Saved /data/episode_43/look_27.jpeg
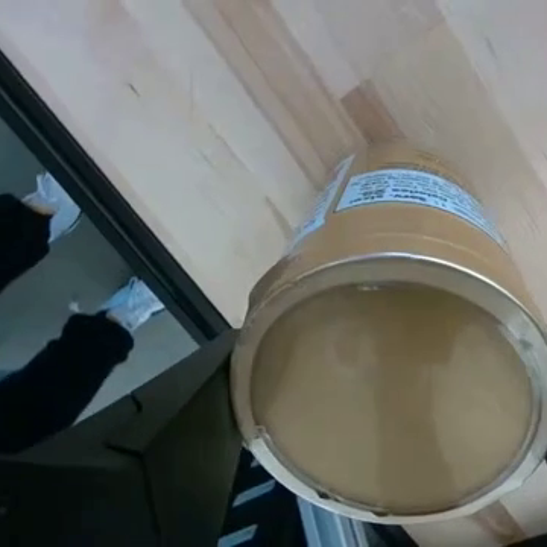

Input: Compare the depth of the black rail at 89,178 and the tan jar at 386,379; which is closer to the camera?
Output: The tan jar
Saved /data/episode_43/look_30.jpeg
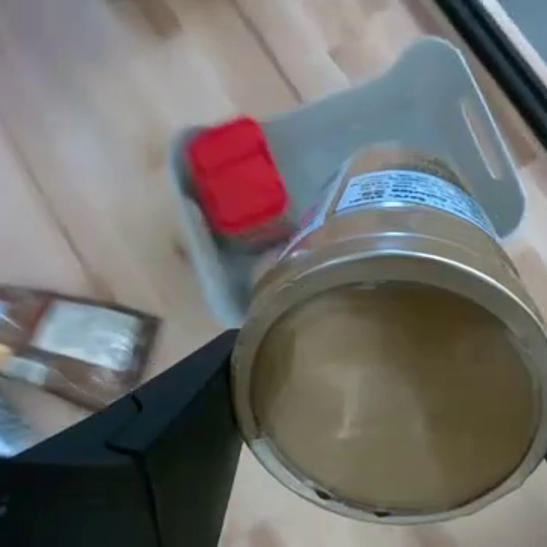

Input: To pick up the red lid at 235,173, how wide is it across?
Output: About 4.8 centimetres
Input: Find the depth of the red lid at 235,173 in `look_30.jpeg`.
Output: About 29.3 centimetres
